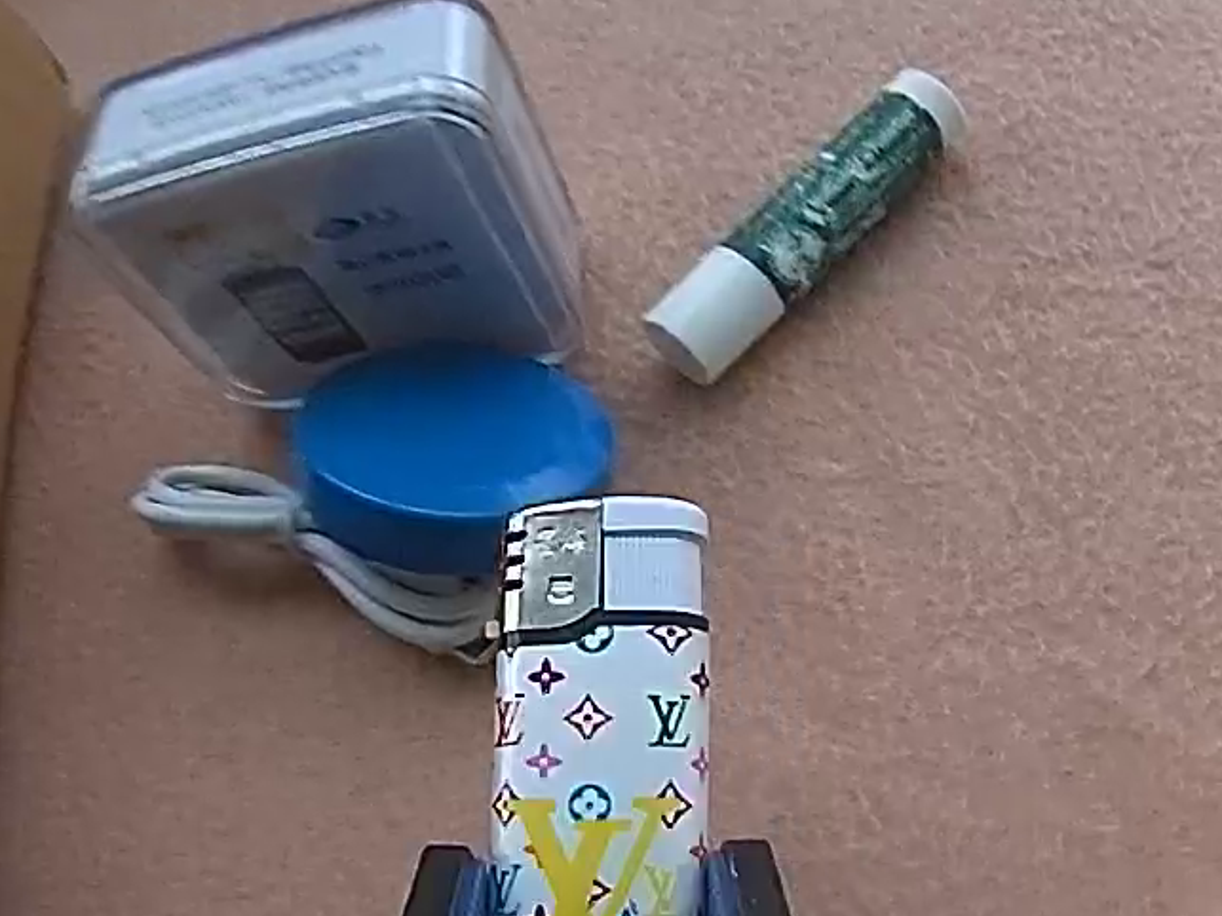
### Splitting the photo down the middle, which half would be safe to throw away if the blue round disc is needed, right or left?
right

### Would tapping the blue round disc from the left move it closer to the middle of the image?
yes

